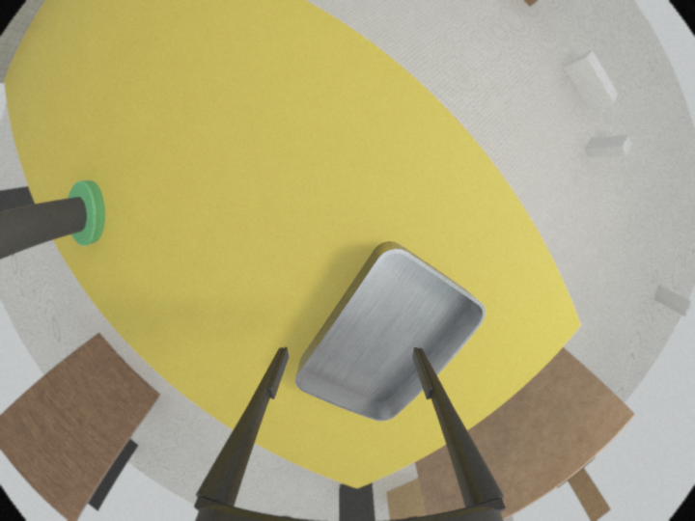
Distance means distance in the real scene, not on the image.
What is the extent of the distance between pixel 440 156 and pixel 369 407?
288mm

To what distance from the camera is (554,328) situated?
0.898ft

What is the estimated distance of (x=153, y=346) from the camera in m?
0.276

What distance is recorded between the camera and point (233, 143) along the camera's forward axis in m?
0.213

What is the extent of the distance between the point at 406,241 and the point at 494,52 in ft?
4.425

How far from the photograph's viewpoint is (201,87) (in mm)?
194

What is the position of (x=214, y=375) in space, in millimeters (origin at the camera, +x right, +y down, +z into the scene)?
(-176, 153, 285)

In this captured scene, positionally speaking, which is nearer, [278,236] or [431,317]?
[278,236]

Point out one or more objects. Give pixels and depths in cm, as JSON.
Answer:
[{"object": "tray", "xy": [387, 334], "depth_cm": 26.3}]

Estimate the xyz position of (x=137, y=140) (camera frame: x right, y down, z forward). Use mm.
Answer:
(-244, -139, 204)

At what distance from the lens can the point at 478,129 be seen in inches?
37.24

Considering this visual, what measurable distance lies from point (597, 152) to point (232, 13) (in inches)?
66.62

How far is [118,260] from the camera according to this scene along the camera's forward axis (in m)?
0.242

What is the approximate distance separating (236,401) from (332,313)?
0.206 metres

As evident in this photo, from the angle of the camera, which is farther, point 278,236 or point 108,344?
point 108,344

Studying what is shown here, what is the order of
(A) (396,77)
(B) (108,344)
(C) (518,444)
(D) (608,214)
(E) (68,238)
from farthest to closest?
(B) (108,344)
(D) (608,214)
(C) (518,444)
(E) (68,238)
(A) (396,77)

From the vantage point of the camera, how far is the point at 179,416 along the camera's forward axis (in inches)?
55.92

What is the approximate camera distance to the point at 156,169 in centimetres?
21.5
